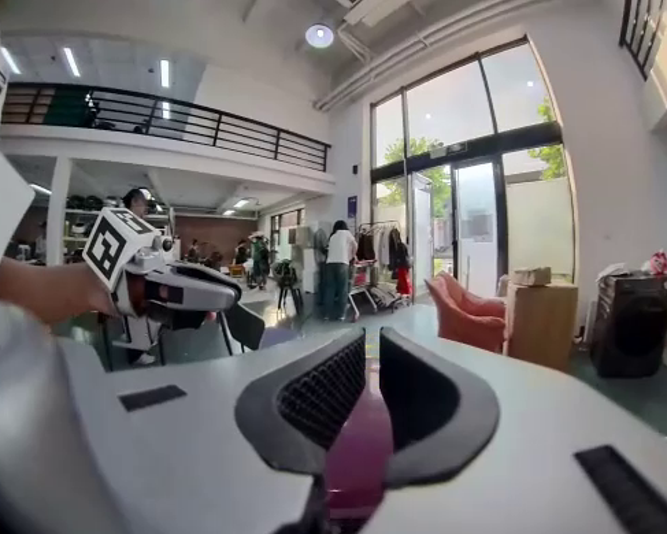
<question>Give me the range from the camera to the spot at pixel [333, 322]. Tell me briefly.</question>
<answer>Close to 3.14 meters.</answer>
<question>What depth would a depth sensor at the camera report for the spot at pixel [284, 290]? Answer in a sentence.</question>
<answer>Its depth is about 3.58 meters.</answer>
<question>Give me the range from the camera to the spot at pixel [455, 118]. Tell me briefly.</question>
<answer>About 2.52 meters from the camera.</answer>
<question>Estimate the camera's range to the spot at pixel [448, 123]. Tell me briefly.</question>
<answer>Estimated at 2.64 meters.</answer>
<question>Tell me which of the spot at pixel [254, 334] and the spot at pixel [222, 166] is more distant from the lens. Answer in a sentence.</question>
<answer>The spot at pixel [222, 166] sits farther back.</answer>
